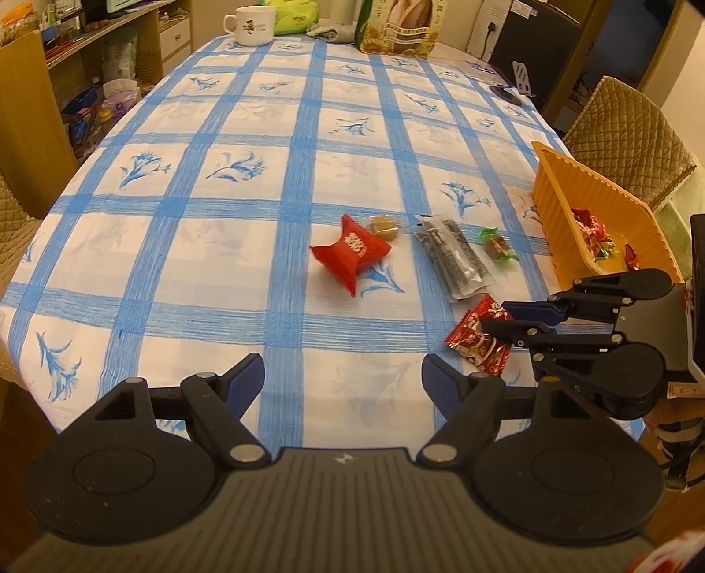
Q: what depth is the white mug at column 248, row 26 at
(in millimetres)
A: 496 mm
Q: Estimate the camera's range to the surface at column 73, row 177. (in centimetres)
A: 27.6 cm
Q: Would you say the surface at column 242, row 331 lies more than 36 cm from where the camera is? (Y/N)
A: N
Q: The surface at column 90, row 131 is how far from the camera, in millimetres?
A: 684 mm
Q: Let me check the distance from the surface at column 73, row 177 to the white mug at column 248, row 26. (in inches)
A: 18.3 in
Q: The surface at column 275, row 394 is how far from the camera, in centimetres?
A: 19.9 cm
